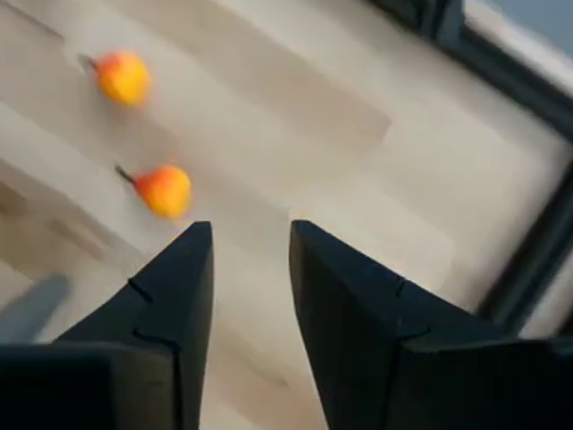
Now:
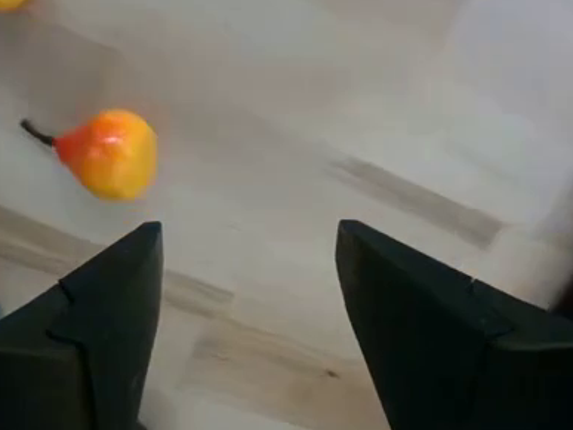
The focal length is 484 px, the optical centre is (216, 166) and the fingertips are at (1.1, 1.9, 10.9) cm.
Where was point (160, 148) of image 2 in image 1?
[193, 192]
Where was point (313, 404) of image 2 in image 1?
[269, 406]
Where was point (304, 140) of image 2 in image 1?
[278, 205]
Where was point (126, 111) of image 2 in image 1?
[178, 168]
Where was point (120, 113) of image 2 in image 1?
[175, 168]
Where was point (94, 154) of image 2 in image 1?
[156, 188]
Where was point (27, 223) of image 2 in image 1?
[103, 228]
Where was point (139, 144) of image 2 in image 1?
[183, 186]
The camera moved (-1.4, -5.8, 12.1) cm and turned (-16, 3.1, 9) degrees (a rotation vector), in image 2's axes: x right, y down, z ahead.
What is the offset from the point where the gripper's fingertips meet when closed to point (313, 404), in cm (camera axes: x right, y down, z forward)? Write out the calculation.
In image 1: (269, 406)
Lens distortion: small
Corrected for the turn = (269, 406) rotated by (16, -3.1, -9) degrees = (263, 246)
Shift in y = 246 - 404 = -158 px
Pixels from centre = 246 - 166 = 80 px
Depth = (focal length × move down - pixels from centre × move ahead) / shift = (484 × (-5.8) - 80 × 12.1) / (-158) = (-2807.2 - 968) / (-158) = -3775.2 / (-158) = 23.9 cm
Right of the camera = (x - centre x) × depth / focal length = (313 - 216) × 23.9 / 484 = 4.8 cm
Down from the camera = (y - centre y) × depth / focal length = (404 - 166) × 23.9 / 484 = 11.8 cm
Offset = (right, down, depth) - fingertips = (4.8, 11.8, 23.9) - (1.1, 1.9, 10.9) = (3.7, 9.9, 13.0) cm
Would the fingertips close on that exact spot? no
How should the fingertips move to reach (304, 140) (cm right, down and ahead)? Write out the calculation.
In image 1: (278, 205)
Lens distortion: small
Corrected for the turn = (278, 205) rotated by (16, -3.1, -9) degrees = (247, 61)
Shift in y = 61 - 140 = -79 px
Pixels from centre = 61 - 166 = -105 px
Depth = (focal length × move down - pixels from centre × move ahead) / shift = (484 × (-5.8) - (-105) × 12.1) / (-79) = (-2807.2 - (-1270.5)) / (-79) = -1536.7 / (-79) = 19.5 cm
Right of the camera = (x - centre x) × depth / focal length = (304 - 216) × 19.5 / 484 = 3.5 cm
Down from the camera = (y - centre y) × depth / focal length = (140 - 166) × 19.5 / 484 = -1.0 cm
Offset = (right, down, depth) - fingertips = (3.5, -1.0, 19.5) - (1.1, 1.9, 10.9) = (2.4, -2.9, 8.6) cm
Would the fingertips close on that exact spot? no
